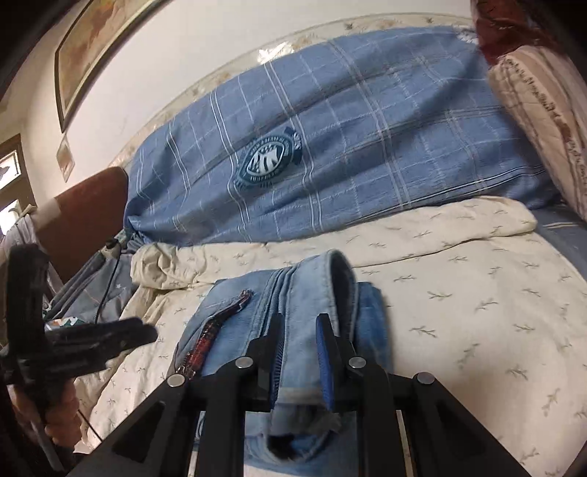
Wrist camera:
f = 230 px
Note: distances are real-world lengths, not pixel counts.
- What's the spatial distance between the spot at (323, 67) and the spot at (157, 117)? No need to be exact.
- roughly 78 centimeters
- Need the closer of the spot at (446, 189) and the spot at (338, 139) to the camera.
- the spot at (446, 189)
- Which sits in front relative to the camera, the spot at (422, 84) or the spot at (323, 67)?
- the spot at (422, 84)
- How far from the camera would you say the spot at (375, 381) is? No need to be exact.
- roughly 7 centimeters
